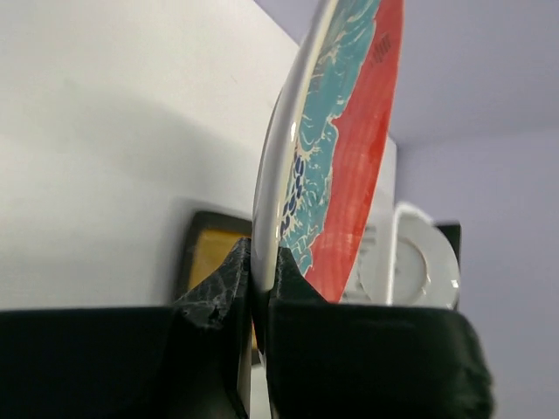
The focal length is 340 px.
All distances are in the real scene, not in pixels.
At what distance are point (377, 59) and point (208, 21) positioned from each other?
0.341 m

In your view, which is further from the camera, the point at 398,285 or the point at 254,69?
the point at 398,285

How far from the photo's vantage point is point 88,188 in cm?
33.7

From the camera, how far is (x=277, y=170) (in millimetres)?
105

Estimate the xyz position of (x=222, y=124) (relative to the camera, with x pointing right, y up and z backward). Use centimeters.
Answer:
(-7.9, 12.2, -47.3)

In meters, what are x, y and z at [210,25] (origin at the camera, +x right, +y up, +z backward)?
(-0.093, 0.253, -0.460)

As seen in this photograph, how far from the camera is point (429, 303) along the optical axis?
1.868ft

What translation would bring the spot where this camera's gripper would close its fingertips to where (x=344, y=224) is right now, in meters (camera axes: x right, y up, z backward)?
(0.053, 0.008, -0.098)

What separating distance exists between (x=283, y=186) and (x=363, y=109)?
0.436 feet

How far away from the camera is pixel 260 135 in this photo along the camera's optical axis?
53.3 cm

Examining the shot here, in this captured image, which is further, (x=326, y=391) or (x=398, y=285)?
(x=398, y=285)

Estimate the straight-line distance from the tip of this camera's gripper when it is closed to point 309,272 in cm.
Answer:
7.1

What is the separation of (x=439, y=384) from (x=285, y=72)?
1.997 feet

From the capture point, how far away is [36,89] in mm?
304

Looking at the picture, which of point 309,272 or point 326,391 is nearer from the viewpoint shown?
point 326,391

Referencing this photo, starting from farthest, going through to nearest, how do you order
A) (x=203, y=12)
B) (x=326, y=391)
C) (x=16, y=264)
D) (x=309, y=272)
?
(x=203, y=12)
(x=16, y=264)
(x=309, y=272)
(x=326, y=391)

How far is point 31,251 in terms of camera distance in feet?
0.979

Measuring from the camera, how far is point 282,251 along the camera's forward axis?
129 mm

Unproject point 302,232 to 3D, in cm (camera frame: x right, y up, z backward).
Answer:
(1.3, -1.1, -19.2)

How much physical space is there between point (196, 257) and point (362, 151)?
25.9 centimetres

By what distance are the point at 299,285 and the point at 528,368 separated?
86.1cm

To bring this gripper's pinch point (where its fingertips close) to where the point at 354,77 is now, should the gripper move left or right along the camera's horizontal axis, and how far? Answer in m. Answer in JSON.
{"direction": "right", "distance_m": 0.047}

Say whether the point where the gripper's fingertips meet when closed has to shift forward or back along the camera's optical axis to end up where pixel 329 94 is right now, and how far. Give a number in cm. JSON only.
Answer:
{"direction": "forward", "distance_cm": 2.4}

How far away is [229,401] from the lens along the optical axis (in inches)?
2.88

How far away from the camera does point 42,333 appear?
0.105ft

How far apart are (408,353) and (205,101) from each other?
462mm

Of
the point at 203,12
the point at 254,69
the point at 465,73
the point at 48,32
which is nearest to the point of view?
the point at 48,32
